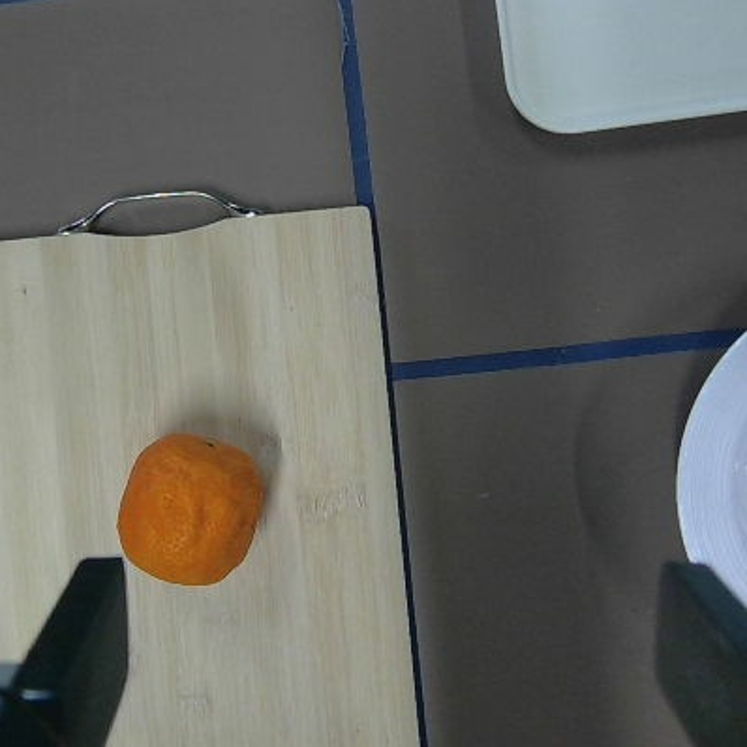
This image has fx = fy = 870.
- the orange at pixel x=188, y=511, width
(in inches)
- 2.8 inches.
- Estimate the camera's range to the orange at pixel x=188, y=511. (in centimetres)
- 42.8 centimetres.
